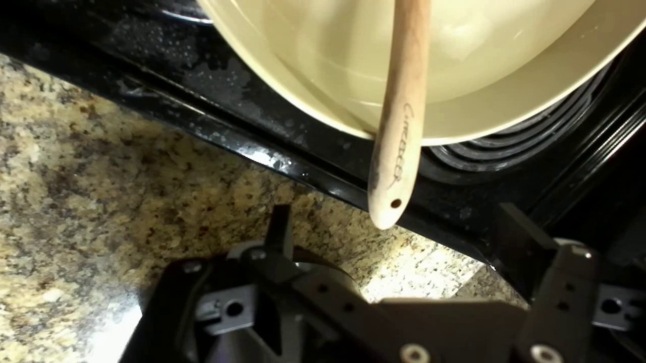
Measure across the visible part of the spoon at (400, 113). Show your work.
Actual span ≈ 1.9 cm
Edges: (382, 111), (423, 117)
Span in the image = √((423 − 382)² + (117 − 111)²) = 41 px
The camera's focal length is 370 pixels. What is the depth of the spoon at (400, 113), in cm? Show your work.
Depth = focal length × actual span ÷ span in the image = 370 × 1.9 ÷ 41 = 17.1 cm
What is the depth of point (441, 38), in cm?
22.2
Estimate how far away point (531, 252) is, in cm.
13.0
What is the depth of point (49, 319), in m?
0.330
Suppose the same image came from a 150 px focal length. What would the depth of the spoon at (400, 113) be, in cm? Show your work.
Depth = focal length × actual span ÷ span in the image = 150 × 1.9 ÷ 41 = 7.0 cm
